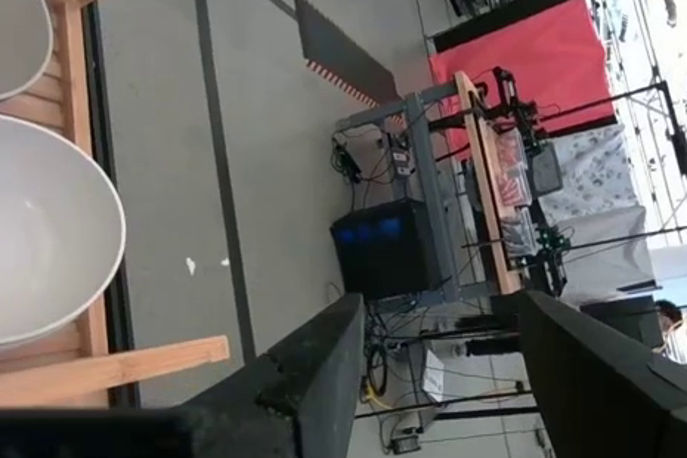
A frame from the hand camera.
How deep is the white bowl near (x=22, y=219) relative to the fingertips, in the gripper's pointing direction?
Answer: 0.229 metres
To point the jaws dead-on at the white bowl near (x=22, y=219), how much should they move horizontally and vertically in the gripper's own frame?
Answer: 0.282 metres left; 0.058 metres down
